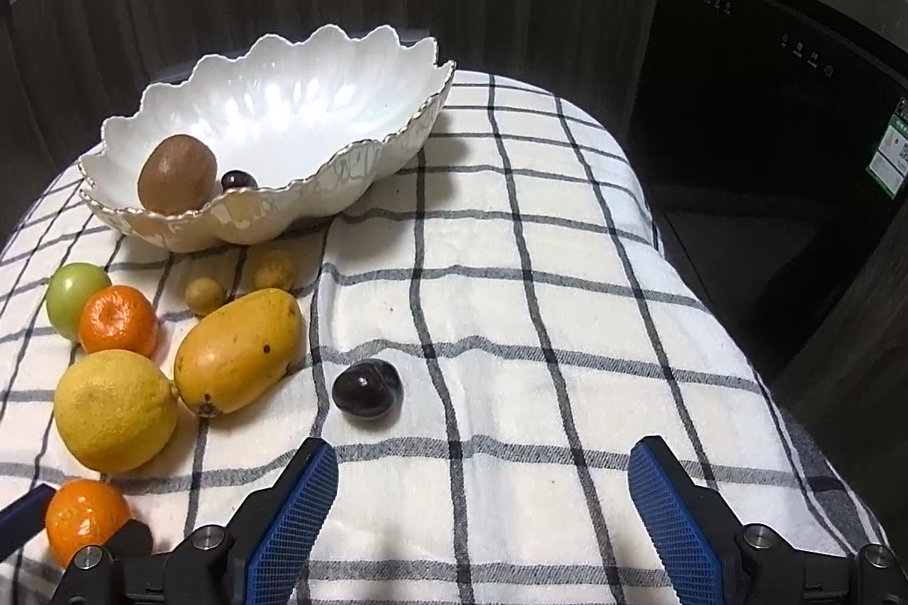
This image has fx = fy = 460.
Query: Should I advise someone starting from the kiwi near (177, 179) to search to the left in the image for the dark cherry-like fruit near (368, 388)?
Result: no
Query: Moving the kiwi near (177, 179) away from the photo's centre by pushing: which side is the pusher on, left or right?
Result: right
